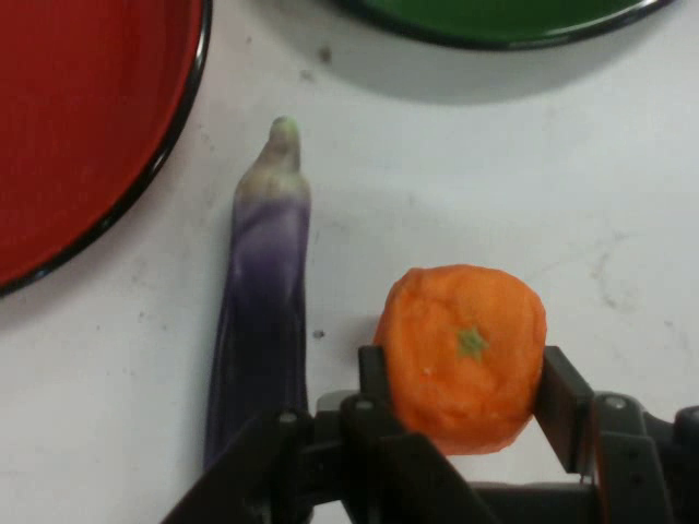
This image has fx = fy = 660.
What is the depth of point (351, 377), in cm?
26.2
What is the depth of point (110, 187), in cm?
25.9
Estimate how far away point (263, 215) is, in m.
0.245
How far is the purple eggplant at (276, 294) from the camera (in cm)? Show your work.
Actual size: about 3.0 cm
Edges: (223, 291), (305, 297)
Apparent size = sqrt((305 - 223)^2 + (297 - 291)^2) = 82 px
Distance = focal length * actual size / apparent size = 660 * 3.0 / 82 = 24.1 cm
